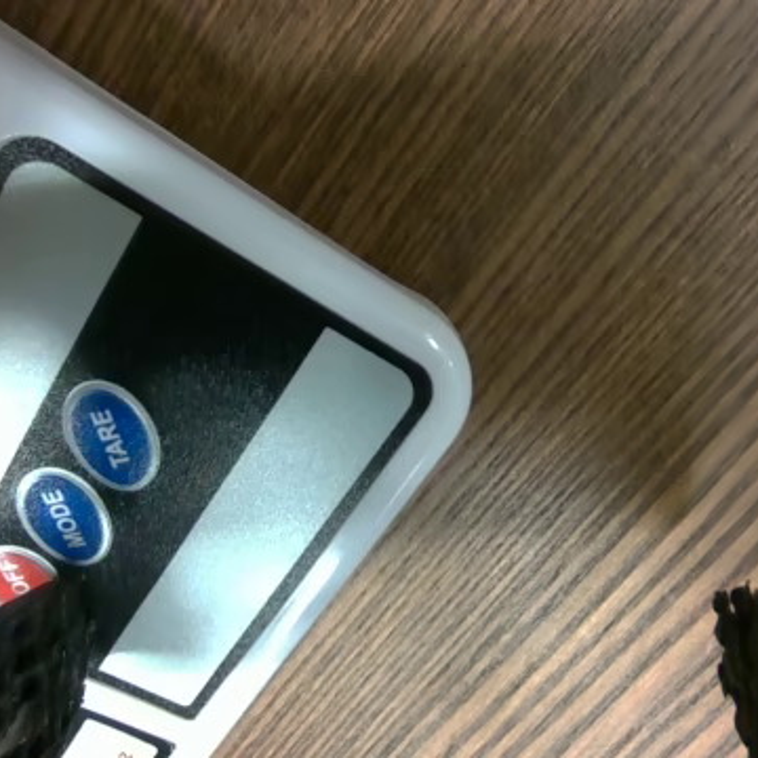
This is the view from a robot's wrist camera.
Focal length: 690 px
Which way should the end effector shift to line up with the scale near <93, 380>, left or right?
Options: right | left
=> left
